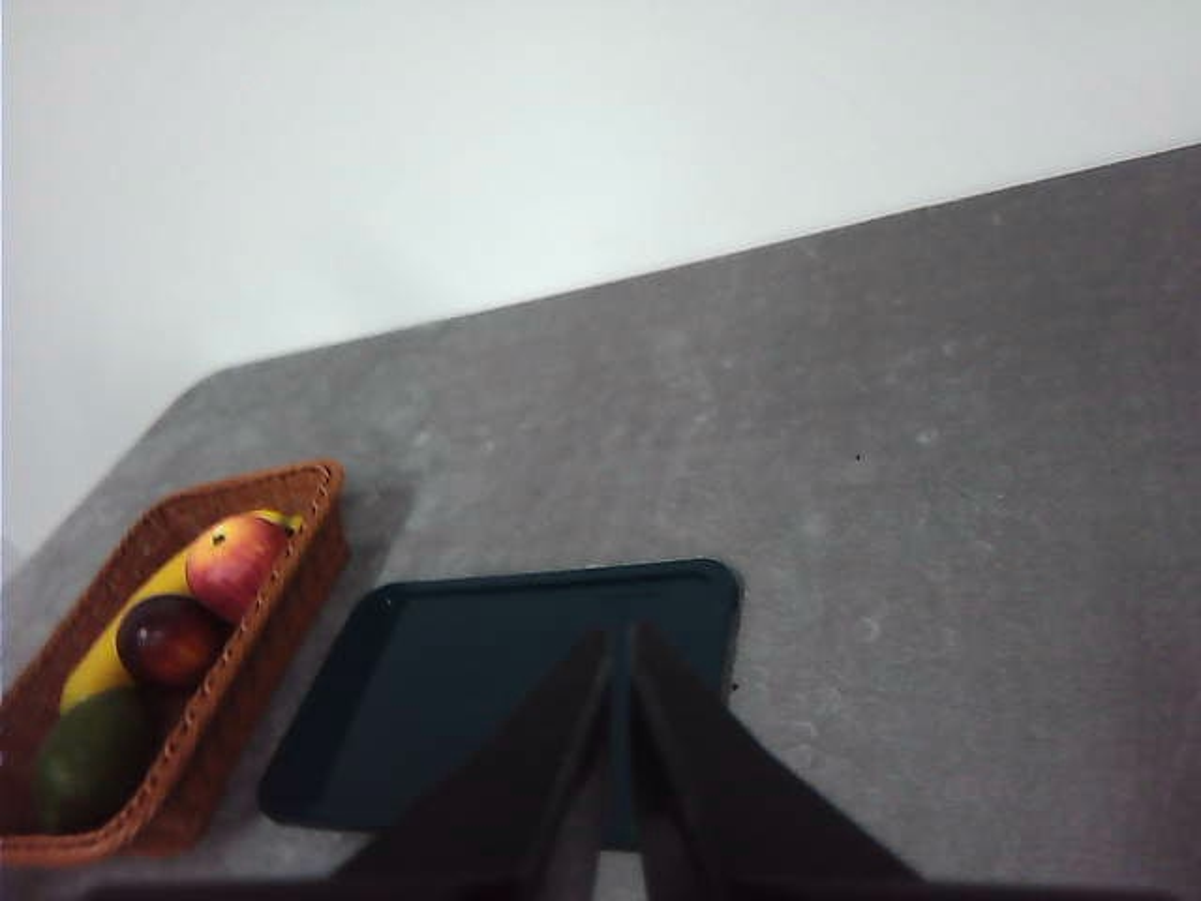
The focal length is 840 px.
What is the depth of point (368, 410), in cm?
79.9
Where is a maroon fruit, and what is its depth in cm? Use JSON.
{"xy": [175, 641], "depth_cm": 54.0}
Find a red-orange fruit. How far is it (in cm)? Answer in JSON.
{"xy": [237, 565], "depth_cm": 55.2}
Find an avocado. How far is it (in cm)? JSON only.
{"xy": [87, 757], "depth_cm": 48.3}
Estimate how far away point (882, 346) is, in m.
0.588
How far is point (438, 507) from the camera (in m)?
0.639
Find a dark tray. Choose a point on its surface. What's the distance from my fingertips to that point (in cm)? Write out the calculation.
Where the fingertips would meet: pixel (622, 651), depth ≈ 12.3 cm
Dark tray: pixel (498, 686), depth ≈ 48.0 cm
Forward = object depth − fingertip depth = 48.0 − 12.3 = 35.7 cm
Right of the fingertips ≈ -6.8 cm
Down from the fingertips ≈ 10.6 cm
Straight-line distance = √(forward² + right² + down²) = √(35.7² + (-6.8)² + 10.6²) = 37.9 cm
